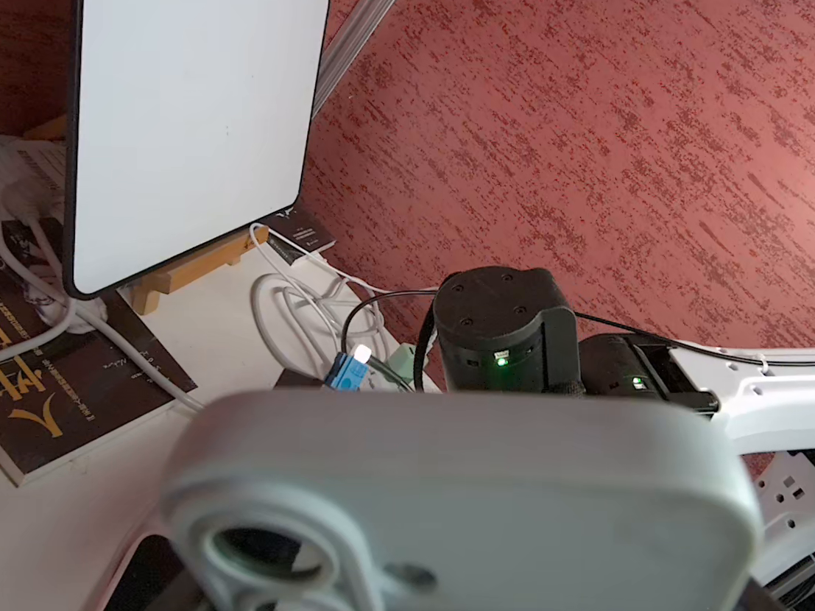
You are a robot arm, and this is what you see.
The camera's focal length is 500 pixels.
[INFO] L/R offset from the jaws to the book near (65, 397) (centimetres; use signs: + is right): -29
[INFO] fingertip approach distance the book near (65, 397) (centimetres): 22
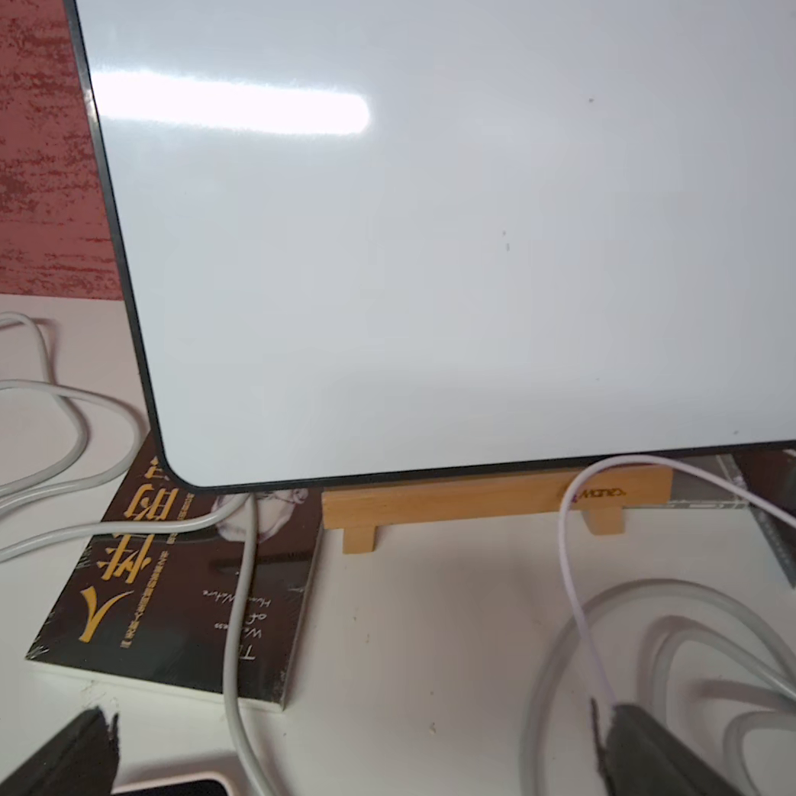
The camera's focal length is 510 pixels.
[INFO] L/R offset from the jaws to the dark book near (139, 617) (centimetres; count right as positive): -12
[INFO] fingertip approach distance the dark book near (139, 617) (centimetres): 16
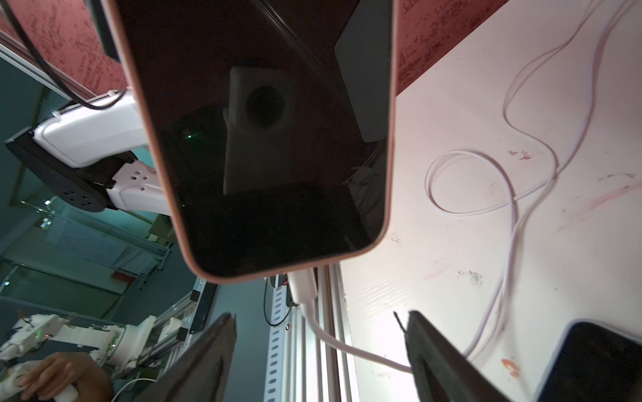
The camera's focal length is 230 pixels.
[INFO] L/R offset from the jaws to the phone near (578, 366) (centimetres; positive means right): 19
[INFO] fingertip approach distance the phone near (578, 366) (centimetres): 3
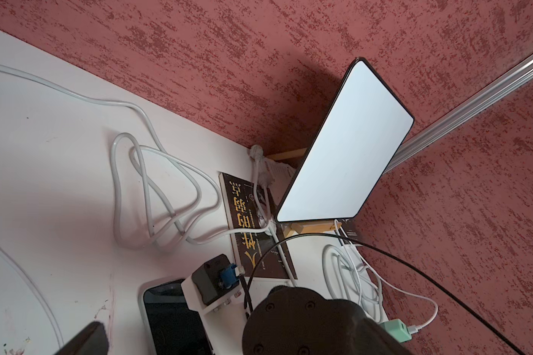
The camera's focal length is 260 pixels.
[INFO] L/R offset from the jaws to the book near (249, 244) (centimetres; count right as positive): 4
[INFO] fingertip approach distance the book near (249, 244) (centimetres): 31
